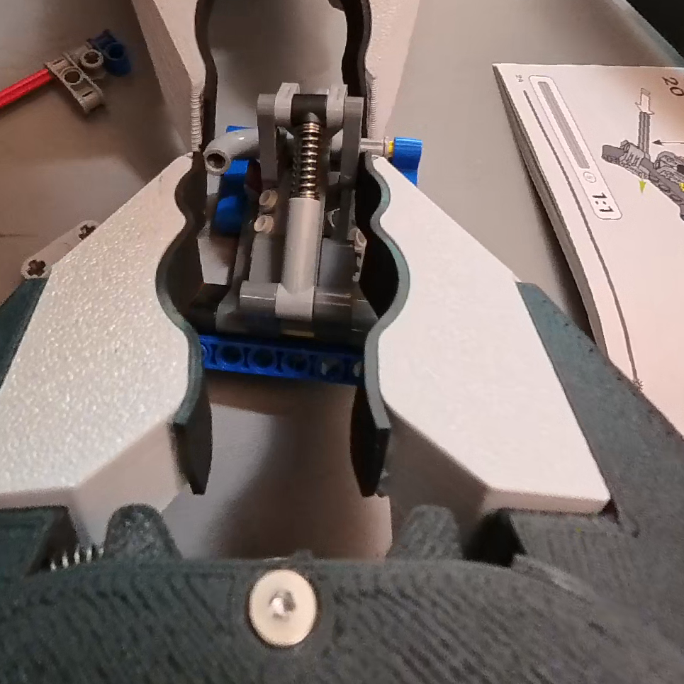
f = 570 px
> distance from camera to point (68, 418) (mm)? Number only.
71
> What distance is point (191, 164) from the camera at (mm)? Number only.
115
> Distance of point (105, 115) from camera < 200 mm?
Yes
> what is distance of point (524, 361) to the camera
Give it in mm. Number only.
83
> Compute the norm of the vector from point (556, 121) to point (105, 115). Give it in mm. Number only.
157
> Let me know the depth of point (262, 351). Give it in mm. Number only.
146
